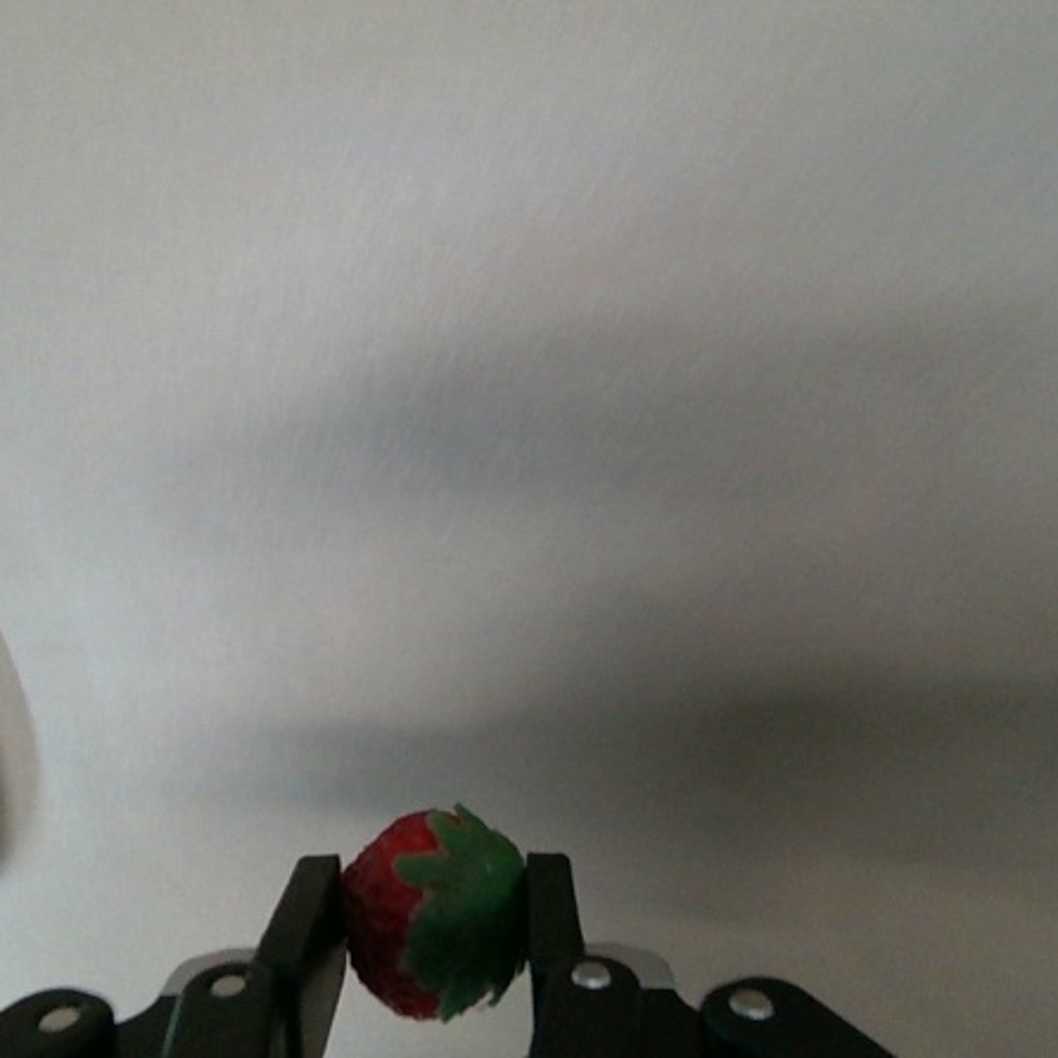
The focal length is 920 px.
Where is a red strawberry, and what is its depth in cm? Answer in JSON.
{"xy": [428, 914], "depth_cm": 14.3}
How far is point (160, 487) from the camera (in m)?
0.24
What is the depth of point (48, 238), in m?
0.23
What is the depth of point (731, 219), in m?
0.15
